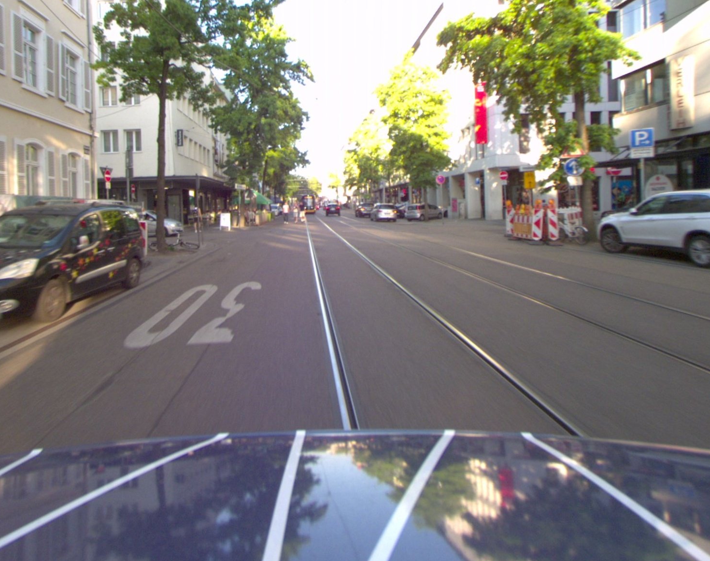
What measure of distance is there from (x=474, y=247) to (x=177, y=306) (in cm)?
1136

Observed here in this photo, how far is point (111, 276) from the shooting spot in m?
7.71

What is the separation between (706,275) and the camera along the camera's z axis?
1060 cm

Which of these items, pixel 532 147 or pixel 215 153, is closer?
pixel 532 147

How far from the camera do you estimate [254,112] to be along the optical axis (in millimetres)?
31473

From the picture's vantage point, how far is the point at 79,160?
16364 millimetres

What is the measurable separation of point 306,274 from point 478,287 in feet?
13.1

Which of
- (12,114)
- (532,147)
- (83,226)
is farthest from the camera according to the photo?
(532,147)

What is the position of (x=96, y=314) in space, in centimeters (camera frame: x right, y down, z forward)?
(-442, 59, 713)

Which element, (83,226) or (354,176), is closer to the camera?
(83,226)

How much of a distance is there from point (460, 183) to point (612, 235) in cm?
2812

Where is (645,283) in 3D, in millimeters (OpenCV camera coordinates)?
(5518, -40, 9423)

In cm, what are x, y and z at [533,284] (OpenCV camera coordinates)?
(338, 0, 919)

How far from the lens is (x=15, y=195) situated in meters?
12.4

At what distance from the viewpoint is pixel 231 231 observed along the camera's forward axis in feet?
95.2

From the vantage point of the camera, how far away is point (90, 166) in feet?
55.9

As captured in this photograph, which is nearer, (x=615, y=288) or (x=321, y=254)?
(x=615, y=288)

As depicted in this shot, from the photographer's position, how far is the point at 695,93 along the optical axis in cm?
1609

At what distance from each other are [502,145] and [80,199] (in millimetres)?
26537

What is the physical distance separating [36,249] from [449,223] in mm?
28412

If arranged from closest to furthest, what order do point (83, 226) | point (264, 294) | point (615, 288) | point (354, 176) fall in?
point (83, 226)
point (264, 294)
point (615, 288)
point (354, 176)

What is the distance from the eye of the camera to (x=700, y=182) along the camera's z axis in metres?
17.0

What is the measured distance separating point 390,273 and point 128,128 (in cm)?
2607
